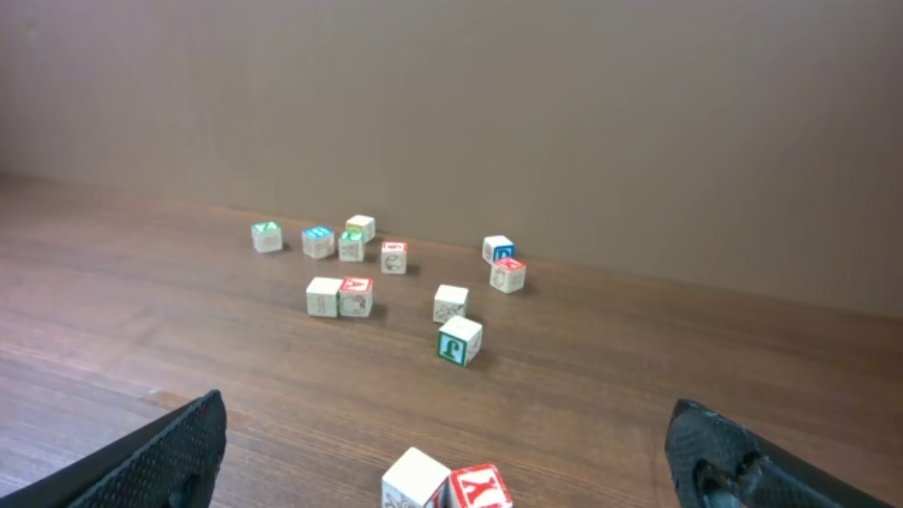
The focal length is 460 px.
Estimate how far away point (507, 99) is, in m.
0.560
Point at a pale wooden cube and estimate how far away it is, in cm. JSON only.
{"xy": [325, 287], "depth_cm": 45.9}
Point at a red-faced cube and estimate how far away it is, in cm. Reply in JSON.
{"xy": [477, 488], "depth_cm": 26.2}
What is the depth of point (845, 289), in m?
0.548
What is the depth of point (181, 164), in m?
0.723
